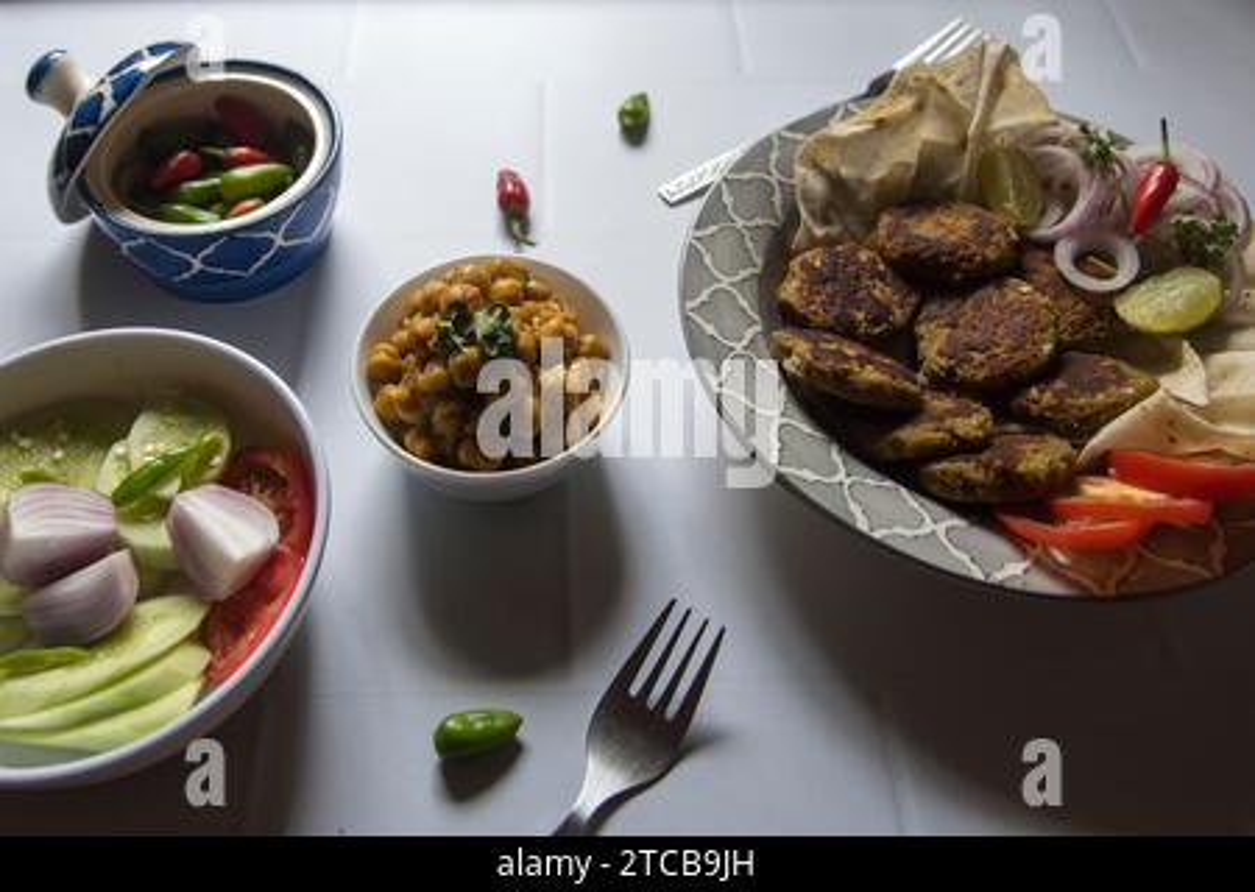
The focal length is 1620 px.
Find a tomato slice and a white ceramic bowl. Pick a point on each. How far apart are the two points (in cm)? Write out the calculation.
Tomato slice: pixel (1125, 503), depth ≈ 59.2 cm
White ceramic bowl: pixel (511, 478), depth ≈ 61.9 cm
Gap in the image plane ≈ 22.6 cm
Depth gap = 61.9 - 59.2 = 2.7 cm
Distance = √(gap in the image plane² + depth gap²) = √(22.6² + 2.7²) = 22.8 cm
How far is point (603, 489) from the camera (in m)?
0.676
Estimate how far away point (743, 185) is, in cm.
70.7
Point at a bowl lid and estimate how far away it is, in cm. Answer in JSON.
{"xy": [90, 110], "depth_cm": 66.7}
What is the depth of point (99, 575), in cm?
57.7
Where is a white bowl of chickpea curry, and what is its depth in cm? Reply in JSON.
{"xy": [492, 374], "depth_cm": 61.9}
